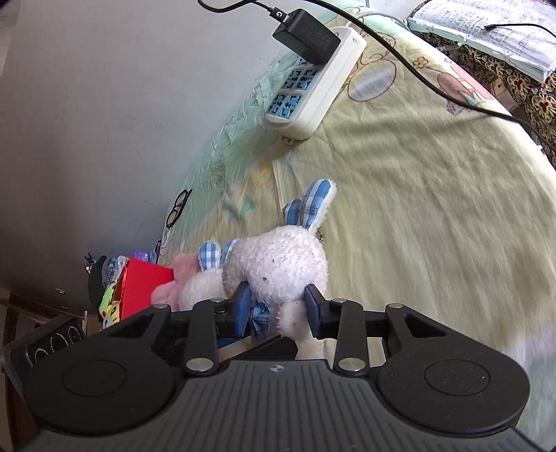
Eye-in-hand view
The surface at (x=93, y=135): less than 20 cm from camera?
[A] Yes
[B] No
[B]

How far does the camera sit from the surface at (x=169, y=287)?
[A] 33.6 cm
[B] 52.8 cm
[A]

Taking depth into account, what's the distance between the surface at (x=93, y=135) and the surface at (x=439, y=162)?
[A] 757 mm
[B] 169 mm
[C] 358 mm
[A]

